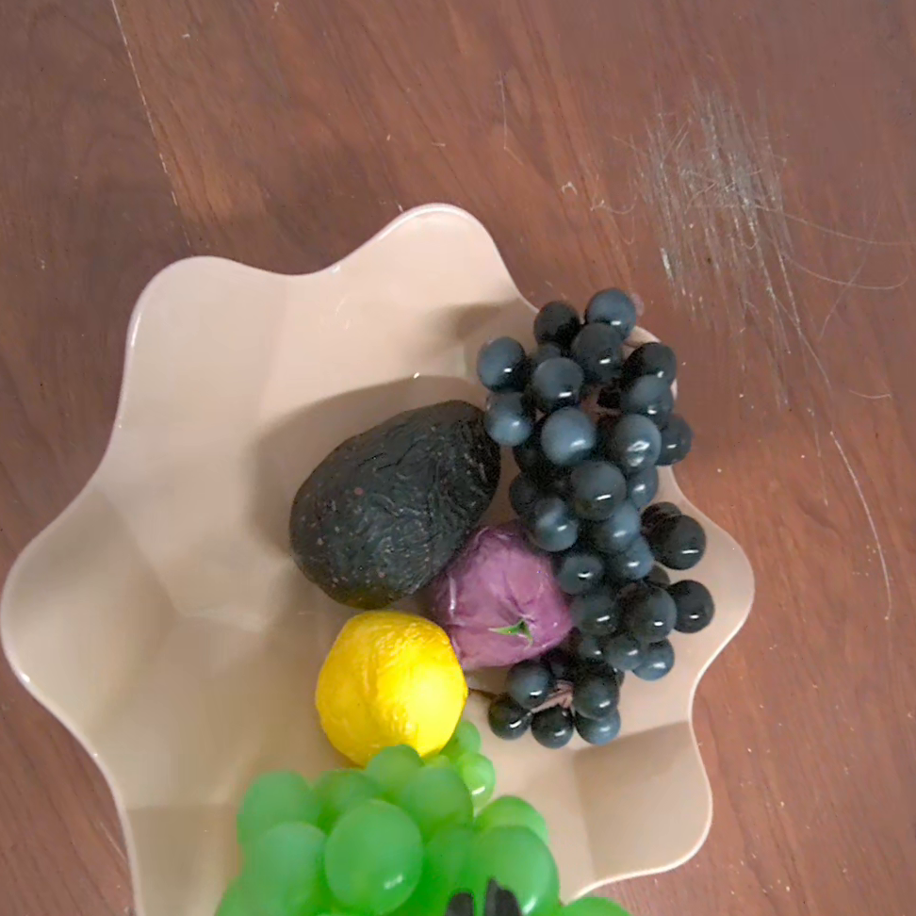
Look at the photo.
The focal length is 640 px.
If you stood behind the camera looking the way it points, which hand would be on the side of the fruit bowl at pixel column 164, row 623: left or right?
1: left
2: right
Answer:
1
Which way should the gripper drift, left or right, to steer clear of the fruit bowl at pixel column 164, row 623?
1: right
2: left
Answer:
1
